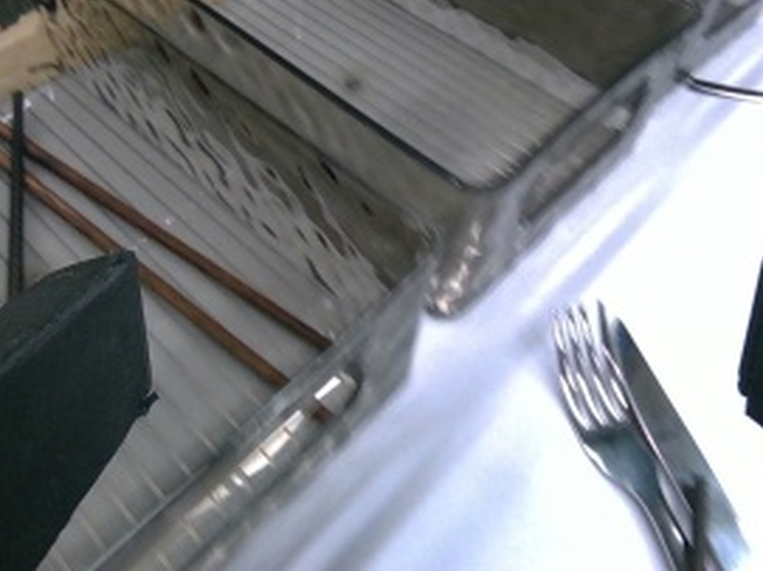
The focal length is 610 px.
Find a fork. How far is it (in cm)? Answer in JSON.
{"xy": [618, 451], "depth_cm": 20.8}
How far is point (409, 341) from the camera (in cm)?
19.6
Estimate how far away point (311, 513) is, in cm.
19.4
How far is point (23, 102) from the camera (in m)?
0.298
